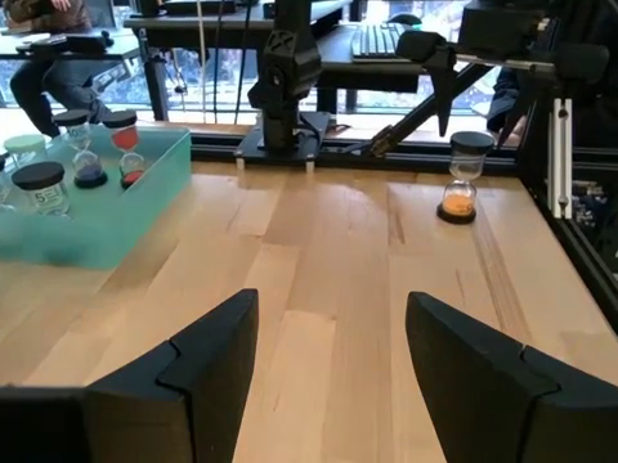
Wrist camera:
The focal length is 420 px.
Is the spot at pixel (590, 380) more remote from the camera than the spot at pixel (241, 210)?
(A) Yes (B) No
B
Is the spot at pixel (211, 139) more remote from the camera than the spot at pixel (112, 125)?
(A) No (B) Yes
B
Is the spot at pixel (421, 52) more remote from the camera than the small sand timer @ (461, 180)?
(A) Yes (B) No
B
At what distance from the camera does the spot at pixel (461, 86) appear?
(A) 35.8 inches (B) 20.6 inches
B
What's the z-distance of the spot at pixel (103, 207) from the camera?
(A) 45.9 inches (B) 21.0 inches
B
